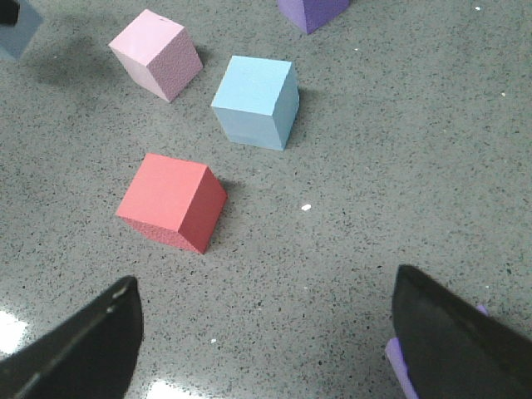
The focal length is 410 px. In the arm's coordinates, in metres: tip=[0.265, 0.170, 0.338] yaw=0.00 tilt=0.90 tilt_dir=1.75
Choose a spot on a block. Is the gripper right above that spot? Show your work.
Block: pixel (154, 49)
Where the gripper would land: (340, 379)
Gap right in the image ≈ -0.151 m
Gap up in the image ≈ 0.303 m
Image right, in the arm's axes = (cos(yaw), sin(yaw)) = (cos(0.00), sin(0.00)) = (1.000, 0.000)
Image up, in the arm's axes = (-sin(yaw), cos(yaw)) = (0.000, 1.000)
Move = gap right · image right + gap up · image up = -0.151 · (1.000, 0.000) + 0.303 · (0.000, 1.000) = (-0.151, 0.303) m
New position = tip + move = (0.265, 0.170) + (-0.151, 0.303) = (0.114, 0.473) m
Length of the move = √((-0.151)² + 0.303²) = 0.339 m
Lined up (within 0.02 m)? 0.339 ≥ 0.02, so no
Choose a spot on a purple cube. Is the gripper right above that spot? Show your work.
Purple cube: pixel (309, 14)
Where the gripper would land: (340, 379)
Gap right in the image ≈ 0.006 m (measured in the arm's xy plane; from this camera angle, the point appears left of the landing spot)
Gap up in the image ≈ 0.356 m
Image right, in the arm's axes = (cos(yaw), sin(yaw)) = (cos(0.00), sin(0.00)) = (1.000, 0.000)
Image up, in the arm's axes = (-sin(yaw), cos(yaw)) = (0.000, 1.000)
Move = gap right · image right + gap up · image up = 0.006 · (1.000, 0.000) + 0.356 · (0.000, 1.000) = (0.006, 0.356) m
New position = tip + move = (0.265, 0.170) + (0.006, 0.356) = (0.271, 0.526) m
Length of the move = √(0.006² + 0.356²) = 0.356 m
Lined up (within 0.02 m)? 0.356 ≥ 0.02, so no
